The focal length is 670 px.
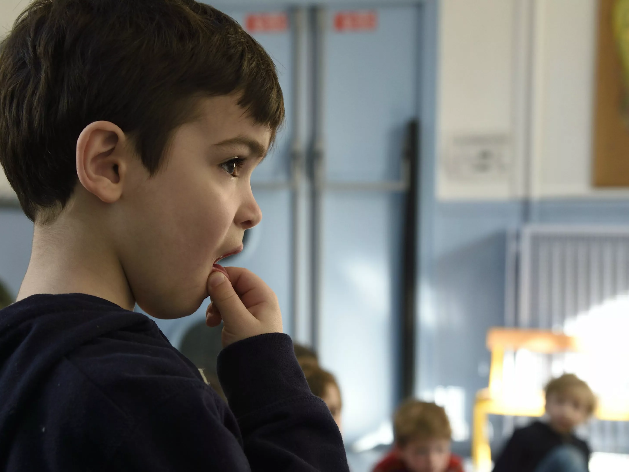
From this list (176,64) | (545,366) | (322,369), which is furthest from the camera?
(545,366)

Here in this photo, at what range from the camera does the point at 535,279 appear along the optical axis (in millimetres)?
3115

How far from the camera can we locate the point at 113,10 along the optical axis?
543 mm

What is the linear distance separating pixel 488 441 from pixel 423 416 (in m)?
1.49

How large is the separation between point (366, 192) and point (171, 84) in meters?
2.82

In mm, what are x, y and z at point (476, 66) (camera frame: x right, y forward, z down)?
(760, 3182, -800)

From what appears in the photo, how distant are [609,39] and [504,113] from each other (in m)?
0.56

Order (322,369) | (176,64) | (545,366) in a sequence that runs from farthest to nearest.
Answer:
1. (545,366)
2. (322,369)
3. (176,64)

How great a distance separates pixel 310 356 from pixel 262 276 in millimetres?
1934

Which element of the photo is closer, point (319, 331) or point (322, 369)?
point (322, 369)

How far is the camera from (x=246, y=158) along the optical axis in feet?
1.94

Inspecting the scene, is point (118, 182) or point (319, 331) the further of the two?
point (319, 331)

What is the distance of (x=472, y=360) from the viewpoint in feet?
10.6

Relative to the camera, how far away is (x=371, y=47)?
3.29 meters

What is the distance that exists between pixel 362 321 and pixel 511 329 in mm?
735

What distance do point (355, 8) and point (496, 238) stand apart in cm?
131

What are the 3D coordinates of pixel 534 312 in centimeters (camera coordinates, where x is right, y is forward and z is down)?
(102, 314, 36)

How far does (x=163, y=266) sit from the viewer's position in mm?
557

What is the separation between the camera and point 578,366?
303cm

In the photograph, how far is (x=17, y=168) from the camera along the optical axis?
1.91 feet

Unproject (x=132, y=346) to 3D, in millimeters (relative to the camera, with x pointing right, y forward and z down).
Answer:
(-128, 463, 78)

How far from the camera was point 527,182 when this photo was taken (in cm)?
318
